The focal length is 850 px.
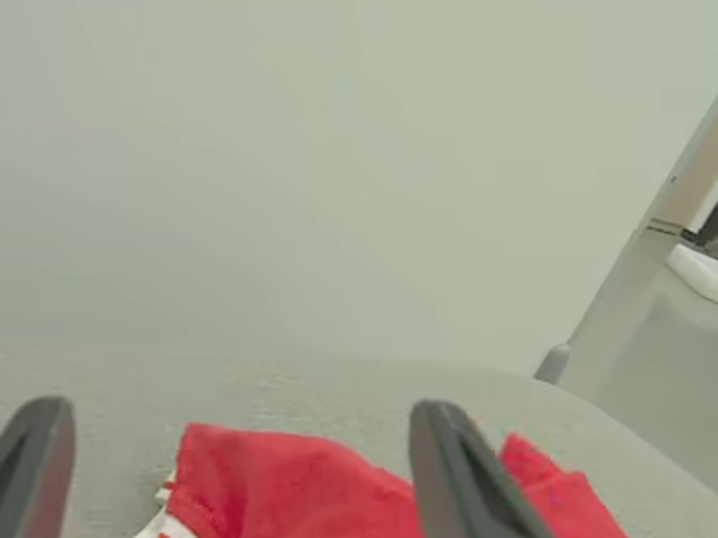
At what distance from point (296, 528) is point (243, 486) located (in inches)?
1.51

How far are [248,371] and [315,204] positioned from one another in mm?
418

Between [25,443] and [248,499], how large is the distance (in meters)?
0.189

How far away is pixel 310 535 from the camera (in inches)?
9.27

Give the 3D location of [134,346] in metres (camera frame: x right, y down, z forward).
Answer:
(-0.119, 0.041, 0.437)

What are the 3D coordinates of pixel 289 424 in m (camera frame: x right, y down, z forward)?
(-0.035, 0.079, 0.425)

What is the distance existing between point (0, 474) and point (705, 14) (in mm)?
1113

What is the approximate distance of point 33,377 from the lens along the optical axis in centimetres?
36.7

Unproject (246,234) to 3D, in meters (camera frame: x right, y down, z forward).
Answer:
(-0.111, -0.034, 0.837)

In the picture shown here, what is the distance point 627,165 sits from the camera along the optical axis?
1.125 m

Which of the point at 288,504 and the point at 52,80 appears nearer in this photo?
the point at 288,504

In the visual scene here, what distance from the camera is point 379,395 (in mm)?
521

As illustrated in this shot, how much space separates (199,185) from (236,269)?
106 mm

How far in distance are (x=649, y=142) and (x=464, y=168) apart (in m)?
0.289

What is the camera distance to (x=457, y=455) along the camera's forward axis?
0.314 feet

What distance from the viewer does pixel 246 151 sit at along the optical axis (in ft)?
2.594

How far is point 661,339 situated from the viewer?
2.761m

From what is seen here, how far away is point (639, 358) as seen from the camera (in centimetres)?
250.5

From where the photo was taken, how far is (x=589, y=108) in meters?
1.032
